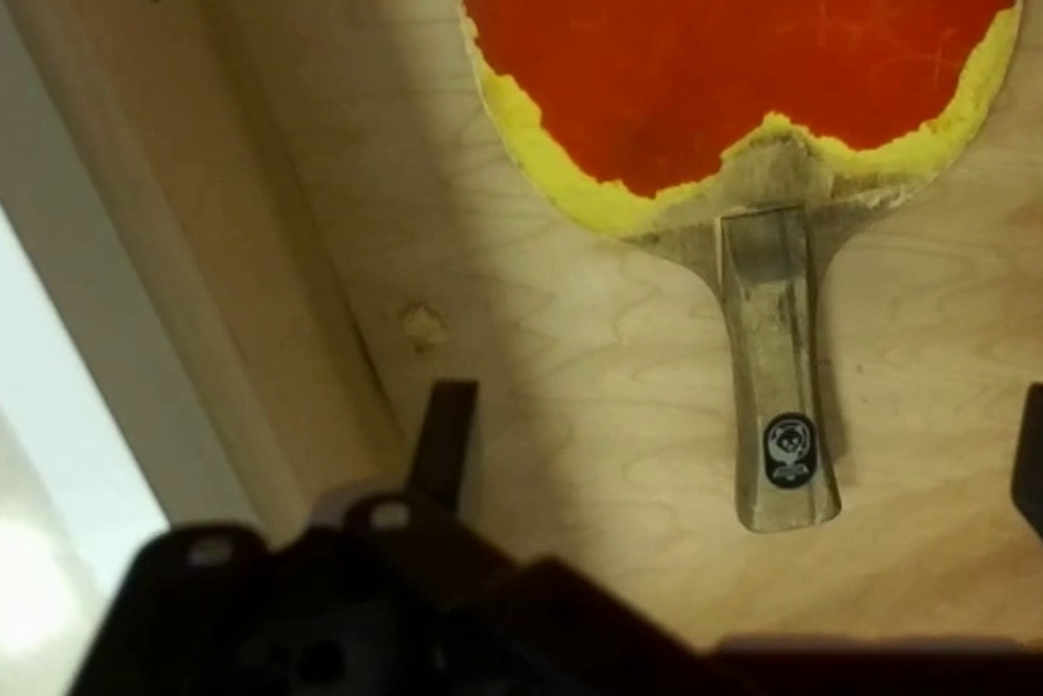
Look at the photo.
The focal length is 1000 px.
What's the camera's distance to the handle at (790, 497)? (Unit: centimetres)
30.6 centimetres
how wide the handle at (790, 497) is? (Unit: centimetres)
2.4 centimetres
